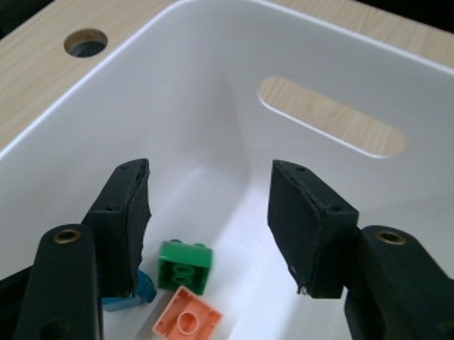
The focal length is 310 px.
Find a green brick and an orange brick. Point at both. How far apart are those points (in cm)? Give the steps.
Green brick: pixel (186, 262), depth ≈ 18.6 cm
Orange brick: pixel (189, 320), depth ≈ 18.9 cm
Offset in the image plane ≈ 3.7 cm
Depth offset = 18.9 − 18.6 = 0.3 cm
Distance = √(offset in the image plane² + depth offset²) = √(3.7² + 0.3²) = 3.7 cm
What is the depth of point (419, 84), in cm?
13.2
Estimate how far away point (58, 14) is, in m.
0.37
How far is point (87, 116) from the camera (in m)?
0.13
